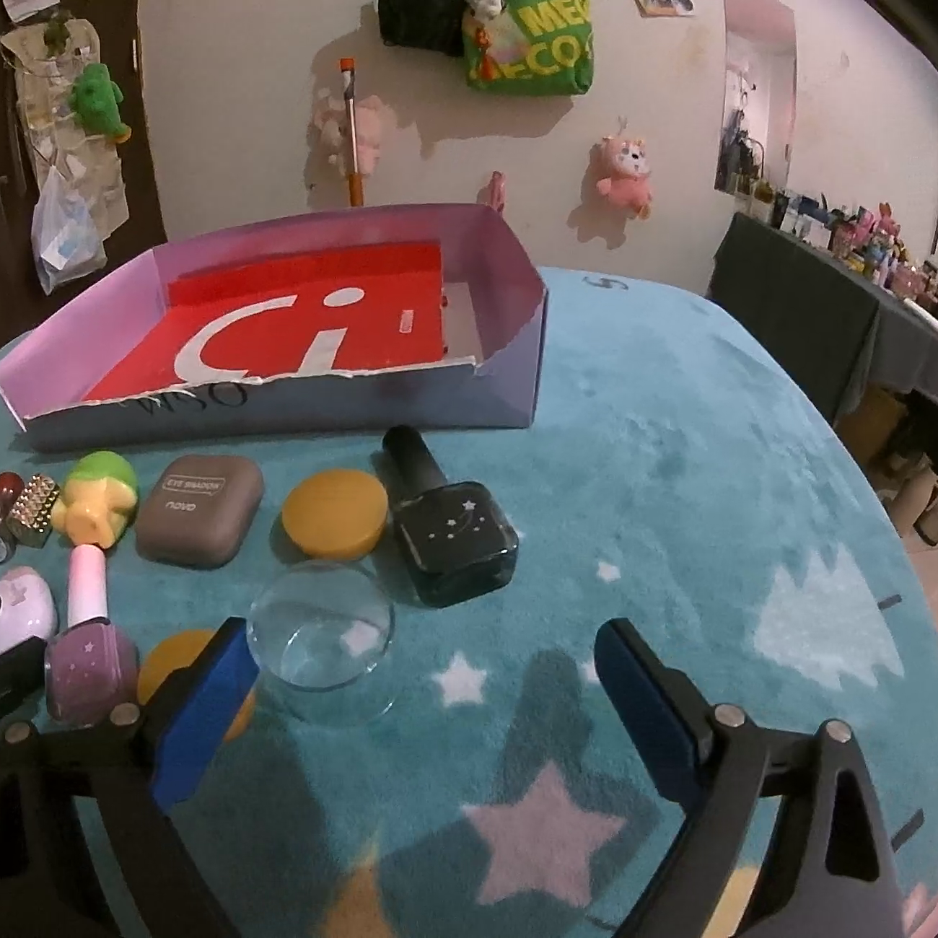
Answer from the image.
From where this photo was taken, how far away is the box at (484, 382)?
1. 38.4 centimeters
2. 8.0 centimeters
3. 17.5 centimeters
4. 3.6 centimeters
3
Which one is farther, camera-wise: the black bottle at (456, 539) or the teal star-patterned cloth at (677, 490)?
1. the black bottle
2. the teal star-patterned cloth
2
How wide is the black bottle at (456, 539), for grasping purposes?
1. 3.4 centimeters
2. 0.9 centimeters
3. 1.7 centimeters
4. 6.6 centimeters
1
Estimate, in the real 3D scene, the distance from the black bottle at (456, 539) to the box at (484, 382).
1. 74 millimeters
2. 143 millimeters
1
